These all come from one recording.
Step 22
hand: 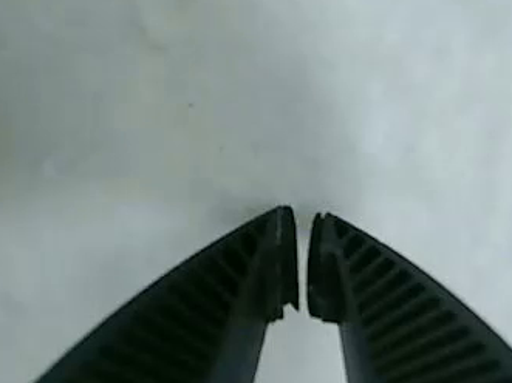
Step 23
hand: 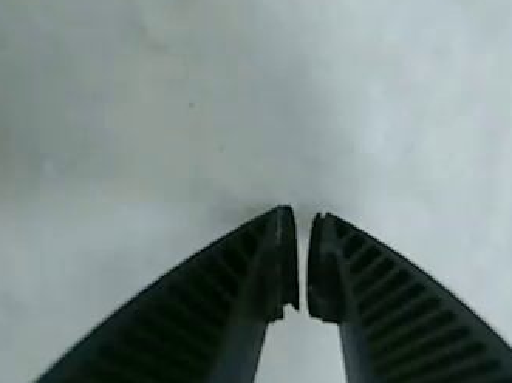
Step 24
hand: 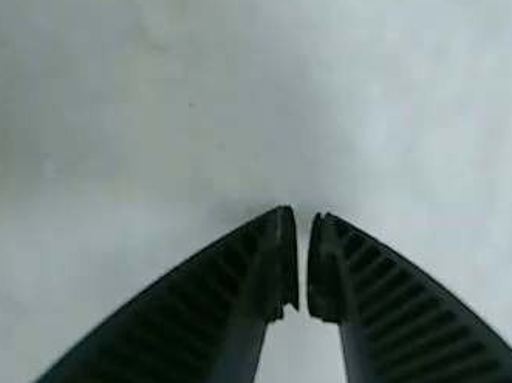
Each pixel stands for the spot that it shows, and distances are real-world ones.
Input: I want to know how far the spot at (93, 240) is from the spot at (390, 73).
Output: 6.2 centimetres.
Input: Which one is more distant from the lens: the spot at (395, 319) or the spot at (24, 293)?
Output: The spot at (24, 293).
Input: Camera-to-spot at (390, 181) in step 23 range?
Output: 12.4 centimetres.
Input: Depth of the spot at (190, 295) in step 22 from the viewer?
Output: 10.3 centimetres.
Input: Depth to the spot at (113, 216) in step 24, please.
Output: 13.1 centimetres.
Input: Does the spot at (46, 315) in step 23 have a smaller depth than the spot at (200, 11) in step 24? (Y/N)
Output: N.
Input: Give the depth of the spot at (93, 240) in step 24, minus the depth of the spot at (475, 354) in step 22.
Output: 4.3 centimetres.
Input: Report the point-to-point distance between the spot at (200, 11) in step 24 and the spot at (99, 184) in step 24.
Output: 3.7 centimetres.
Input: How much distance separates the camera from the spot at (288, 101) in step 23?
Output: 11.8 centimetres.
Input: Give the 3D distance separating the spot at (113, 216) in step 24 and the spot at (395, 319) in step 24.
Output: 5.8 centimetres.
